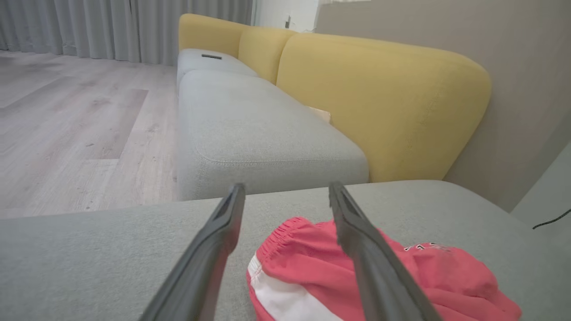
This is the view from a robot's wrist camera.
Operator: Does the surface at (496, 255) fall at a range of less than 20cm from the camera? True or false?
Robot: false
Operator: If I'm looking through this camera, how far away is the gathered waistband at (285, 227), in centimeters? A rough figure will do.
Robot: 20
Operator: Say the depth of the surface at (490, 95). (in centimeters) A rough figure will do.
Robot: 66
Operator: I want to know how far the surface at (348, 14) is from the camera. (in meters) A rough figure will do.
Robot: 1.29
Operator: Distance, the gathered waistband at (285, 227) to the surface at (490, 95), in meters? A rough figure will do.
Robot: 0.84
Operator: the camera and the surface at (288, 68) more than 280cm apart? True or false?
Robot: false
